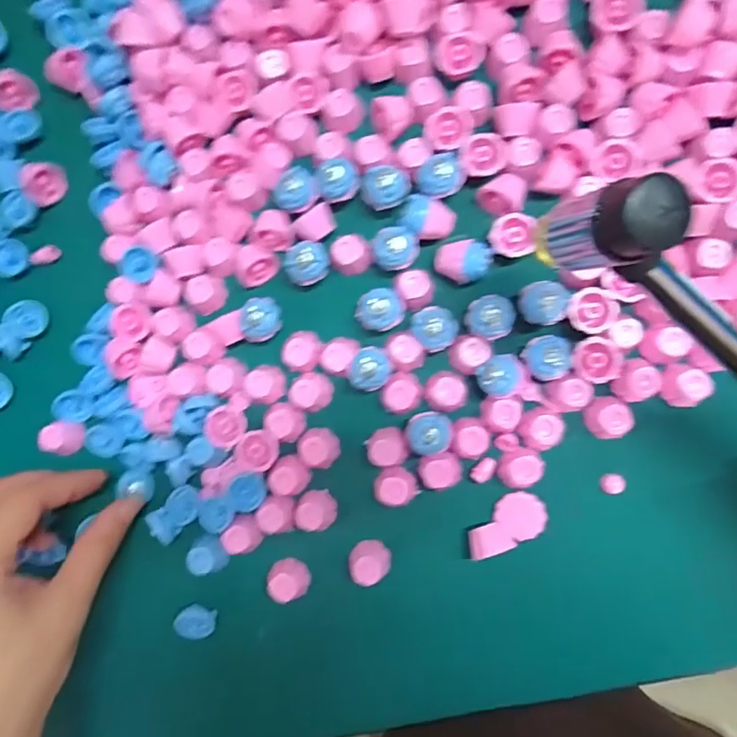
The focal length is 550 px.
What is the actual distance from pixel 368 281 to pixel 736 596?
0.737ft

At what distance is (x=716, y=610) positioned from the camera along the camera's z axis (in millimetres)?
249

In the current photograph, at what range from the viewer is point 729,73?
0.808ft

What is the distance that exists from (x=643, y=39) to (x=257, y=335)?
229 mm

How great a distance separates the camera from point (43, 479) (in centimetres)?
25.5

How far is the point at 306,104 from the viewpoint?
276 millimetres

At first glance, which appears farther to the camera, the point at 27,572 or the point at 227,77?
the point at 227,77

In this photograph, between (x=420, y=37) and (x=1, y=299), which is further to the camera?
(x=1, y=299)

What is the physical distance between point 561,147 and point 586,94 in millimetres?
26

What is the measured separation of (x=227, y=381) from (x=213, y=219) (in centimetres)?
8.3

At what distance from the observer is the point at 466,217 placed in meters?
0.277

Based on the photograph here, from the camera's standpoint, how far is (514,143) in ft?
0.856

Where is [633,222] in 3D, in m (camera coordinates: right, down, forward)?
(0.073, -0.040, 0.150)

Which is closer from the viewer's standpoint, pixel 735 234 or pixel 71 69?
pixel 735 234

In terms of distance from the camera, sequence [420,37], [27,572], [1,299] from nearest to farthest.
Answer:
[27,572] < [420,37] < [1,299]

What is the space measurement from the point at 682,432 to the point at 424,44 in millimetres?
226

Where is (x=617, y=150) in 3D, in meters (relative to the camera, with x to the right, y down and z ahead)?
(0.116, -0.102, 0.255)

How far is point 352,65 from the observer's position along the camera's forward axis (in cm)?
27.3

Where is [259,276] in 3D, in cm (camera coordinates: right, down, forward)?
(-5.7, -4.7, 28.3)

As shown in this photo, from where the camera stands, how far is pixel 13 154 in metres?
0.300

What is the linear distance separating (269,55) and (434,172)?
0.344ft

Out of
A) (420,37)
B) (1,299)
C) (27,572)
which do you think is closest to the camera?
(27,572)

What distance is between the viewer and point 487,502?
27.1cm
